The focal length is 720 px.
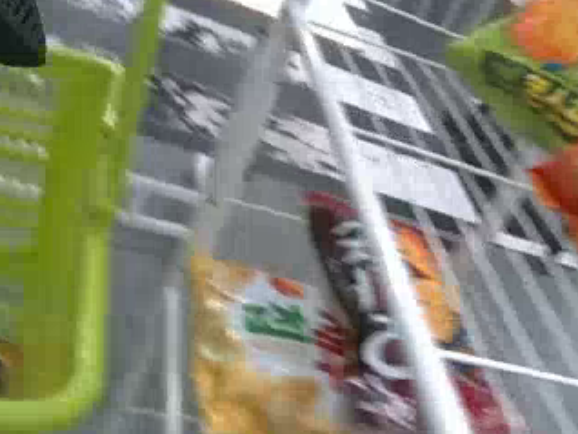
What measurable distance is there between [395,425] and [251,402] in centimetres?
10.1

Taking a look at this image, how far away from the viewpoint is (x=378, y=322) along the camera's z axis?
51.7 cm

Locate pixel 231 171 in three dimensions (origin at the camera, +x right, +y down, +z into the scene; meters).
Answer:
(-0.045, -0.036, 0.587)

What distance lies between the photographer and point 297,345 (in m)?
0.54

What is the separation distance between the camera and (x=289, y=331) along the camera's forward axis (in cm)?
55.0

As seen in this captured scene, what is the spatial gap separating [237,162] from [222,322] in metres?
0.13

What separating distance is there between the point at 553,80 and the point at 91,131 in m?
0.29

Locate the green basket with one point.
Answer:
(84, 276)

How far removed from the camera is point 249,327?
54.3 centimetres

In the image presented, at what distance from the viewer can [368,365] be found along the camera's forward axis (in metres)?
0.51

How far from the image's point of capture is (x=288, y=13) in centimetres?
51.6

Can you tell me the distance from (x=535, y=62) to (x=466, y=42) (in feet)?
0.22

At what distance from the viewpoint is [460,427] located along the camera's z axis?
208 mm

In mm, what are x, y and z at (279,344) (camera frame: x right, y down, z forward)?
(-7, 96, 535)

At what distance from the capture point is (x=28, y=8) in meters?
0.14
